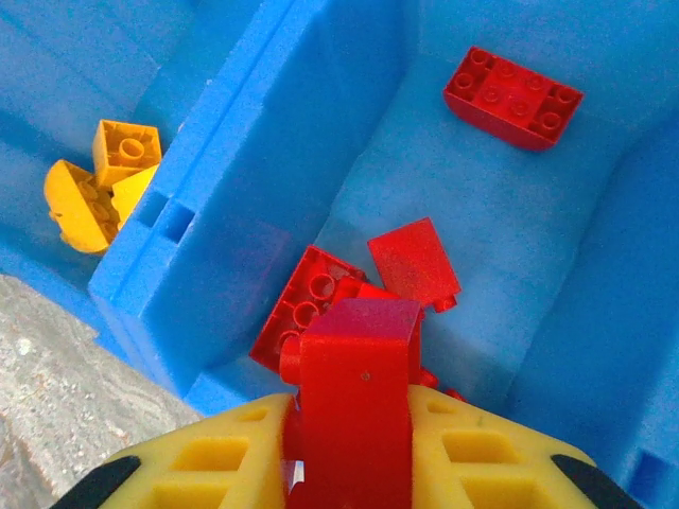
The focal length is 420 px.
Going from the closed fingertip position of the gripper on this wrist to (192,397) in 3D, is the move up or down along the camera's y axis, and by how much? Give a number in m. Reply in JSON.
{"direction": "down", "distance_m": 0.025}

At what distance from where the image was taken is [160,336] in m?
0.137

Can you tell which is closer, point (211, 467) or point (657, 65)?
point (211, 467)

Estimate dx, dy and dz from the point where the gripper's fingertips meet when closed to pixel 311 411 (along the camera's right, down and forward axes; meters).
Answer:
(-0.006, -0.007, -0.018)

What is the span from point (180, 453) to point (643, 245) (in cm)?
15.7

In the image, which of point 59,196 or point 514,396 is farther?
point 59,196

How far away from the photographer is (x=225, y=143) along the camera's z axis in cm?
13.1

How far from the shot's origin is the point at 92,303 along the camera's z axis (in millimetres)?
190

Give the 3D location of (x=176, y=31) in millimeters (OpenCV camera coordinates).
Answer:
(-109, -149, 273)

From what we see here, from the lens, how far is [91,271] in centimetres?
22.1

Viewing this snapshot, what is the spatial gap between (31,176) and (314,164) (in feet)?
0.548

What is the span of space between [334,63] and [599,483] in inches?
6.10

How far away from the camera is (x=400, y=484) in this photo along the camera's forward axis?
0.242 feet

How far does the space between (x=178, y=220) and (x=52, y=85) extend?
0.157 m

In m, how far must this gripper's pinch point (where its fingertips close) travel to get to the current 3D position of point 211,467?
0.032

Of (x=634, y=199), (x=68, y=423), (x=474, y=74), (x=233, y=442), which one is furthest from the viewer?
(x=68, y=423)

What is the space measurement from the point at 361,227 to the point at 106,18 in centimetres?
18.4

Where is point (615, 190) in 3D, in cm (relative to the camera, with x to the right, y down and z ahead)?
(13.3, -3.1, 19.9)

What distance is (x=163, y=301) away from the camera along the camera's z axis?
0.429ft

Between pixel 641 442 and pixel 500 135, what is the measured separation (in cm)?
16.7

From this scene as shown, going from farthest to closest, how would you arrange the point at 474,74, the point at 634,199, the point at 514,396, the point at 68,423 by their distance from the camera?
the point at 68,423 > the point at 474,74 > the point at 514,396 > the point at 634,199

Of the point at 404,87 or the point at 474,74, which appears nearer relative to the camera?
the point at 474,74

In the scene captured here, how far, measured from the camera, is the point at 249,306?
0.632ft

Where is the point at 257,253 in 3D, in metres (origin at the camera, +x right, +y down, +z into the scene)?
(-0.036, 0.000, 0.176)

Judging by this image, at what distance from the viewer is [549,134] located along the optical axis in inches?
8.14

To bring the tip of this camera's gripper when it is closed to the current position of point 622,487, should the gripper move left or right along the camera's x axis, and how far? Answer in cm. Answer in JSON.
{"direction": "right", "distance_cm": 6.6}

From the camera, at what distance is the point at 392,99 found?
0.241 meters
